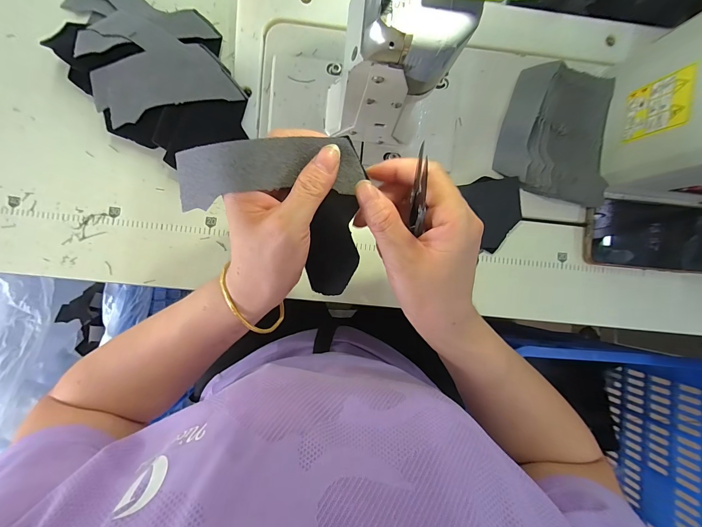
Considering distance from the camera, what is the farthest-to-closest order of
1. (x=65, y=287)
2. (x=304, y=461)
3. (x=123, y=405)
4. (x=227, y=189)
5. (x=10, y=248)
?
(x=65, y=287) > (x=10, y=248) > (x=123, y=405) > (x=227, y=189) > (x=304, y=461)

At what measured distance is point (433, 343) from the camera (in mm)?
223

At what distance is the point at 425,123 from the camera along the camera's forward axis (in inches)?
13.51

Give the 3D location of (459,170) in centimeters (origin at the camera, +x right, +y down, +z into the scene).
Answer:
(11.9, -10.2, 34.6)

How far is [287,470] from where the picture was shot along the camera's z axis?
0.165 meters

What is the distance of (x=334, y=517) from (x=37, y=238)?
38.8cm

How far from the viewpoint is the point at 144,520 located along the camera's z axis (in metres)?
0.144

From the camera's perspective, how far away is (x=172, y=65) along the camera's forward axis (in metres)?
0.316

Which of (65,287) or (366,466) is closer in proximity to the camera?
(366,466)

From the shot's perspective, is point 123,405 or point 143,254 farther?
point 143,254

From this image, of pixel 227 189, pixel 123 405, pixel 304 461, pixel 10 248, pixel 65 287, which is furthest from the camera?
pixel 65 287

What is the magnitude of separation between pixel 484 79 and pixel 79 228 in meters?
0.461

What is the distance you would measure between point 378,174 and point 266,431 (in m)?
0.171

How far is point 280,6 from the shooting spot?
1.099 feet

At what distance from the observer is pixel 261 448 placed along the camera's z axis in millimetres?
169

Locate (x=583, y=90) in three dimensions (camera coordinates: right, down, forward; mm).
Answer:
(245, -183, 335)

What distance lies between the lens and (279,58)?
1.091ft

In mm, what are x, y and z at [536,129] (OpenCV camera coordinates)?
(198, -143, 339)

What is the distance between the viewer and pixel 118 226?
1.095 feet

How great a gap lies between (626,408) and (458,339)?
807mm

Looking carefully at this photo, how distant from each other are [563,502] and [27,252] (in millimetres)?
518

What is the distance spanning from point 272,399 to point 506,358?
169 mm

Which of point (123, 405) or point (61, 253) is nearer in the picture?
point (123, 405)
